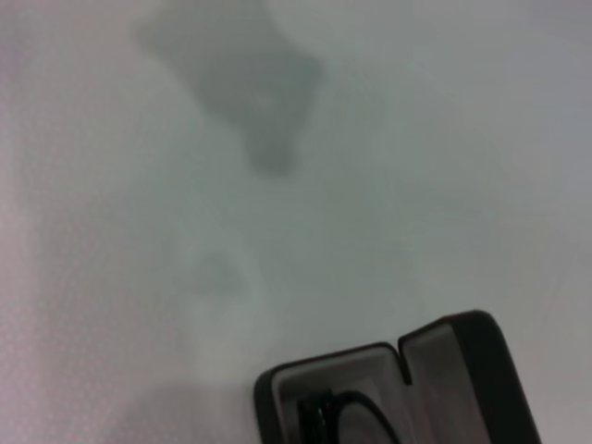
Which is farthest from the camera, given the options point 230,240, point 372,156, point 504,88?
point 504,88

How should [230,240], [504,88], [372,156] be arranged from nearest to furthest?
[230,240] → [372,156] → [504,88]

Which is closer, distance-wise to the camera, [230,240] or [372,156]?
[230,240]

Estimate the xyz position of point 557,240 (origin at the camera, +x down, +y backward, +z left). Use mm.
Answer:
(11, -394, -177)

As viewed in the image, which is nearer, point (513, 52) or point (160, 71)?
point (160, 71)

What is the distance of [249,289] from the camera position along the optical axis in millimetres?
258

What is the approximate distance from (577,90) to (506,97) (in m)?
0.111

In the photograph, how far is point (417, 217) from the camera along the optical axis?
0.331 metres

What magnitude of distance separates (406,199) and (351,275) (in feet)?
0.225

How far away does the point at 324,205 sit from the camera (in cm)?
29.7

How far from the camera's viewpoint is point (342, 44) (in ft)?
1.152

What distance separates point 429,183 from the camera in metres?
0.348

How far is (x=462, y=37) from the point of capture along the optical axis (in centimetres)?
42.8

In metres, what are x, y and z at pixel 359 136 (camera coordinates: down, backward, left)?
(-0.051, -0.330, -0.034)

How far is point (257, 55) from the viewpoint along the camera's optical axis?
31.2 cm

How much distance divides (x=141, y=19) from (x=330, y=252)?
0.148 meters

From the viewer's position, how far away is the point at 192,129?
27.4 centimetres

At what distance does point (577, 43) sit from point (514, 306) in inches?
12.52

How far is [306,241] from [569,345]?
196mm

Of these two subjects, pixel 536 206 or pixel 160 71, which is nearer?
pixel 160 71

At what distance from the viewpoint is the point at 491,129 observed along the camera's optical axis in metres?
0.403

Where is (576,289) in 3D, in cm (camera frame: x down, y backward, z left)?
(4.4, -38.4, -18.6)

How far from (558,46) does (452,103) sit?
0.616 feet
